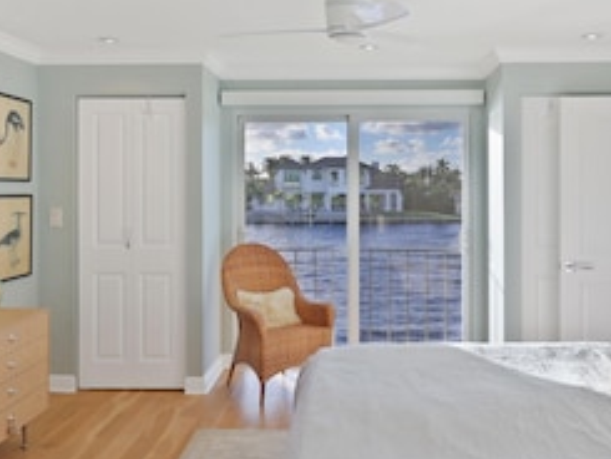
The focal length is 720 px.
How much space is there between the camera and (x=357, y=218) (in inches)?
222

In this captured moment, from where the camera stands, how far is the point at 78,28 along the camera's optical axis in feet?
14.1

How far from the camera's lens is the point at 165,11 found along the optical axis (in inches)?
153

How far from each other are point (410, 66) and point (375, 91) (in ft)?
1.06

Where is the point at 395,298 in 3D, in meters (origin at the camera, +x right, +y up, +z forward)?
(0.72, -0.53, 5.67)

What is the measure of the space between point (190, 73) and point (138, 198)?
92 centimetres

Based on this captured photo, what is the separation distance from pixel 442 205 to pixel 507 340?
1267 mm

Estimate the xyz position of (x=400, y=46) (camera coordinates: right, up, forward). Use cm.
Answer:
(63, 121, 466)

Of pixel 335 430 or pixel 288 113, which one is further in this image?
pixel 288 113

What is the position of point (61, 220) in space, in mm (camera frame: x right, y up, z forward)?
(-1653, 68, 4988)

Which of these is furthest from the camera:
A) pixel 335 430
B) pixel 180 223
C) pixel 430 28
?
pixel 180 223

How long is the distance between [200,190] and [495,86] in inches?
85.0

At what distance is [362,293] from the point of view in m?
5.67

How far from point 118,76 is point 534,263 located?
3037 millimetres

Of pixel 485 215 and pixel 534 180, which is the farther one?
pixel 485 215

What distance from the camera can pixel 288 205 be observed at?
5.68 meters

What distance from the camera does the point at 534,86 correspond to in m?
4.70

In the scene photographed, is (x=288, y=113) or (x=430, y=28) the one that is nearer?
(x=430, y=28)

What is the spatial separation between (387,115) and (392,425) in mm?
3547

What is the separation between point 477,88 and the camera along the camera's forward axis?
5273 mm

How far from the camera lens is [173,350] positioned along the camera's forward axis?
4.97 metres

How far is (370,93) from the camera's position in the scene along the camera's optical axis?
17.6ft

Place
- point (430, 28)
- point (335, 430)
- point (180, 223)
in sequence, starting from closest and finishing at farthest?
point (335, 430), point (430, 28), point (180, 223)
